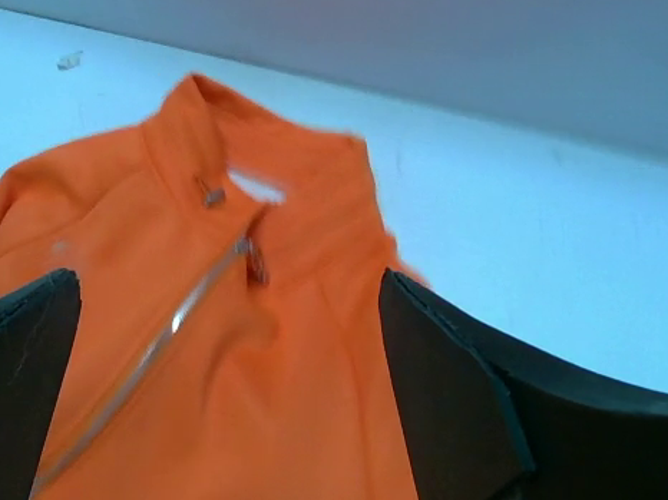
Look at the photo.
What's the remaining forward stroke to the jacket near (267, 357)? Answer: 102 mm
What's the horizontal offset of the jacket near (267, 357) from the tool tip in this view? Answer: 16 mm right
